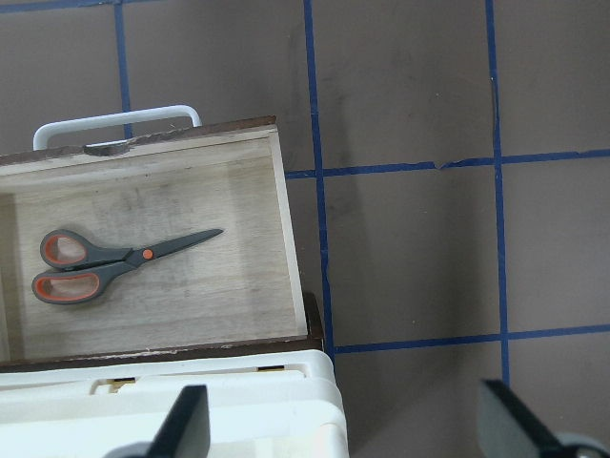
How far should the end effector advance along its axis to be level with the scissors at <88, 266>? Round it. 30 cm
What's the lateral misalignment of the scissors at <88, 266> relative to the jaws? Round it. Left: 24 cm
